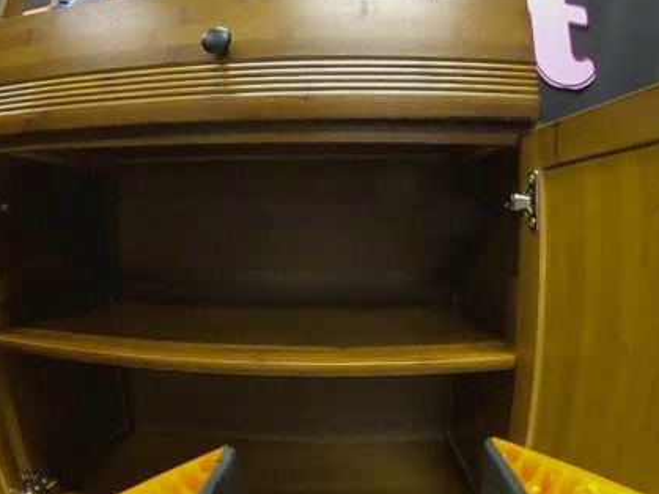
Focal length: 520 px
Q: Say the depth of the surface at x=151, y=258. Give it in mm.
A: It's 866 millimetres away.
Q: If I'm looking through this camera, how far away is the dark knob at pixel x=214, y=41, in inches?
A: Close to 16.2 inches.
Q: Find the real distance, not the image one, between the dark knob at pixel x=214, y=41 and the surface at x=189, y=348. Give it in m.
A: They're about 0.349 metres apart.
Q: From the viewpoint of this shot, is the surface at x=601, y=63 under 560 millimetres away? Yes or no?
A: No.
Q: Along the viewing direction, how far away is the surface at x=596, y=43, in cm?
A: Close to 101.4 centimetres.
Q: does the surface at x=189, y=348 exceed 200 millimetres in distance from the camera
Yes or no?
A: Yes.
